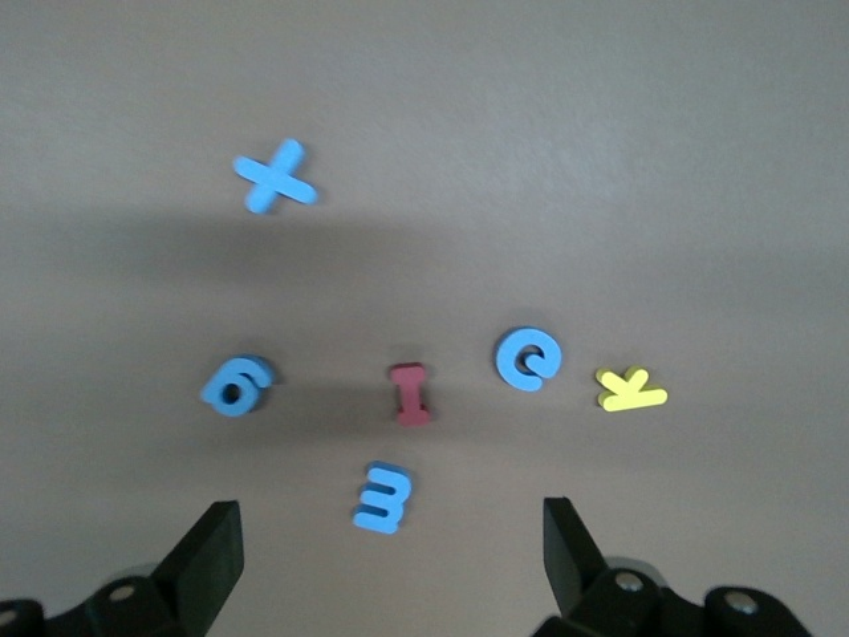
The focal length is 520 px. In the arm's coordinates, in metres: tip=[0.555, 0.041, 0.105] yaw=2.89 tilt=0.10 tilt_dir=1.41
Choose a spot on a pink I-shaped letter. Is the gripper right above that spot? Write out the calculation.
Pink I-shaped letter: pixel (407, 374)
Where the gripper would land: (402, 400)
Gap right in the image ≈ 0.003 m
Gap up in the image ≈ 0.013 m
Image right, in the arm's axes = (cos(yaw), sin(yaw)) = (cos(2.89), sin(2.89)) = (-0.969, 0.249)
Image up, in the arm's axes = (-sin(yaw), cos(yaw)) = (-0.249, -0.969)
Move = gap right × image right + gap up × image up = 0.003 × (-0.969, 0.249) + 0.013 × (-0.249, -0.969) = (-0.006, -0.012) m
Goal = tip + move = (0.555, 0.041) + (-0.006, -0.012) = (0.549, 0.029) m
Distance to move = √((-0.006)² + (-0.012)²) = 0.013 m
Lined up (within 0.02 m)? 0.013 < 0.02, so yes
